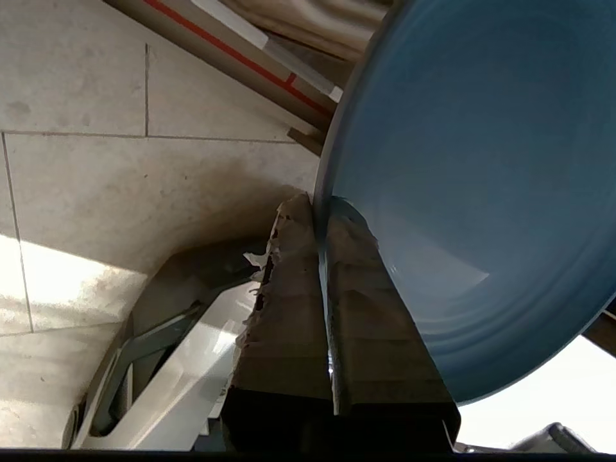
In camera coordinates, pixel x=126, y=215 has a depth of 63 cm.
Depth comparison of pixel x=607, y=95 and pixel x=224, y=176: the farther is pixel x=224, y=176.
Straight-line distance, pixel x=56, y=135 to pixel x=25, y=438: 57 cm.
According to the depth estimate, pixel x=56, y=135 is 54 cm from the camera.
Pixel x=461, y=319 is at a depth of 21 cm.
